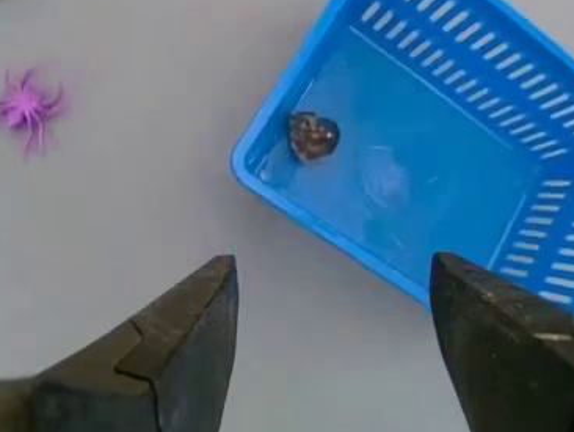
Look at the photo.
### Should you shift left or right to be lined up with the blue basket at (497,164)?
Right

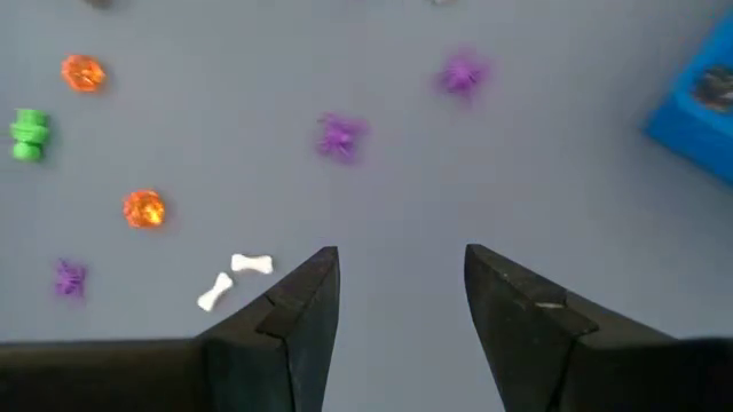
### Should you shift left or right to be lined up with the orange pumpkin at (83,73)?
Left

